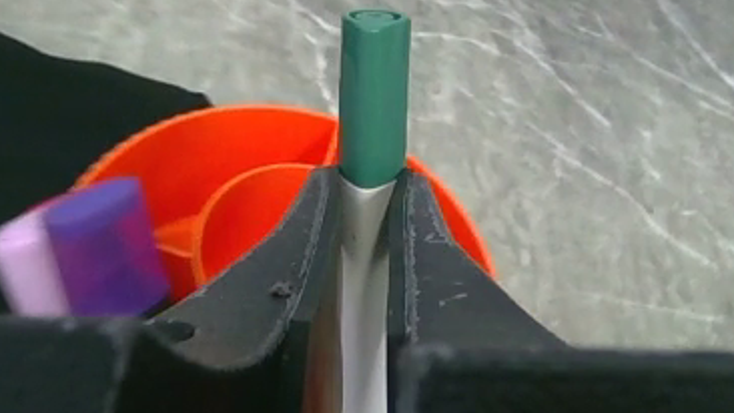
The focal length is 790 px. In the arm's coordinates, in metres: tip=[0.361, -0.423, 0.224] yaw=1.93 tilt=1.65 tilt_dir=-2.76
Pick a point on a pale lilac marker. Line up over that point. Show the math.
Pale lilac marker: pixel (17, 251)
Spot straight below the gripper: (377, 190)
Offset right in the image ≈ -0.077 m
Offset up in the image ≈ 0.015 m (as if seen from straight overhead; perspective puts the point's pixel below the landing spot)
Image right, in the arm's axes = (cos(yaw), sin(yaw)) = (cos(1.93), sin(1.93)) = (-0.352, 0.936)
Image up, in the arm's axes = (-sin(yaw), cos(yaw)) = (-0.936, -0.352)
Move = offset right · image right + offset up · image up = -0.077 · (-0.352, 0.936) + 0.015 · (-0.936, -0.352) = (0.013, -0.077) m
Goal = tip + move = (0.361, -0.423) + (0.013, -0.077) = (0.374, -0.500) m
Distance to move = √(0.013² + (-0.077)²) = 0.078 m
Lined up to begin with (within 0.02 m)? 0.078 ≥ 0.02, so no
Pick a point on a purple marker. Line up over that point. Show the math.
Purple marker: pixel (97, 223)
Spot straight below the gripper: (377, 190)
Offset right in the image ≈ -0.057 m
Offset up in the image ≈ 0.018 m (as if seen from straight overhead; perspective puts the point's pixel below the landing spot)
Image right, in the arm's axes = (cos(yaw), sin(yaw)) = (cos(1.93), sin(1.93)) = (-0.352, 0.936)
Image up, in the arm's axes = (-sin(yaw), cos(yaw)) = (-0.936, -0.352)
Move = offset right · image right + offset up · image up = -0.057 · (-0.352, 0.936) + 0.018 · (-0.936, -0.352) = (0.003, -0.060) m
Goal = tip + move = (0.361, -0.423) + (0.003, -0.060) = (0.364, -0.483) m
Distance to move = √(0.003² + (-0.060)²) = 0.060 m
Lined up to begin with (within 0.02 m)? 0.060 ≥ 0.02, so no
